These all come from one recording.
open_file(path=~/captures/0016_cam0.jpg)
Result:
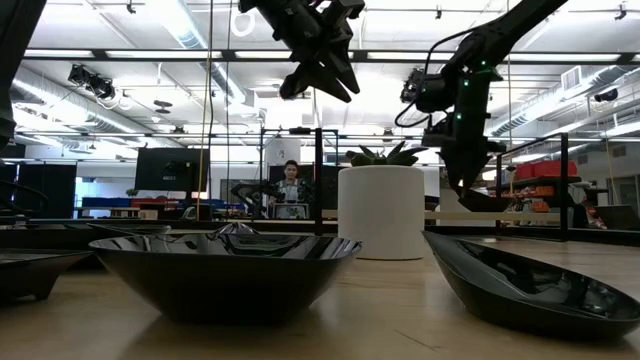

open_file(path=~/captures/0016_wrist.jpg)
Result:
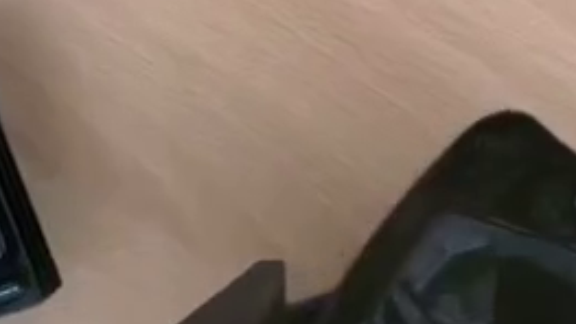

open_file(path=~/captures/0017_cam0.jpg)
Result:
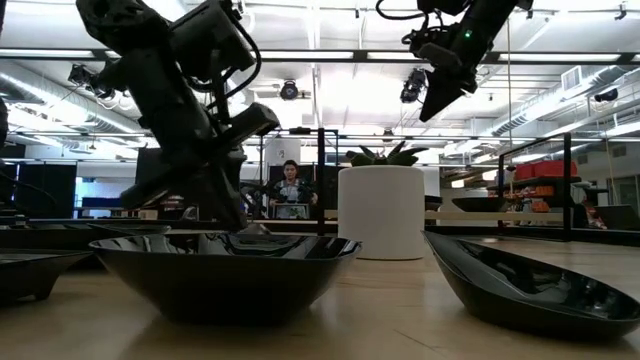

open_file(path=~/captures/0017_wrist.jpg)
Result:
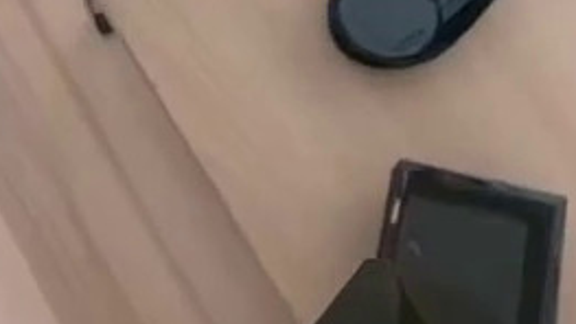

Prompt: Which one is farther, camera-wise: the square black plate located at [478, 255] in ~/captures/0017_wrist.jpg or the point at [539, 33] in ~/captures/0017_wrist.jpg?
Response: The point at [539, 33] in ~/captures/0017_wrist.jpg

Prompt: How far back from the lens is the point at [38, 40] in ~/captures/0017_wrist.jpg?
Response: 323 mm

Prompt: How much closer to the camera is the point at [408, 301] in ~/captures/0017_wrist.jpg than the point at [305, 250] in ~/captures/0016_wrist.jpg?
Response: 66 mm

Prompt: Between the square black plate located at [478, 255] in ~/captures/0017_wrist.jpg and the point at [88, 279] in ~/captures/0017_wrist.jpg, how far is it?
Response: 156 mm

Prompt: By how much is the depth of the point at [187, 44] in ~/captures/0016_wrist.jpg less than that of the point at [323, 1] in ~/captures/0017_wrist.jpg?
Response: 142 mm

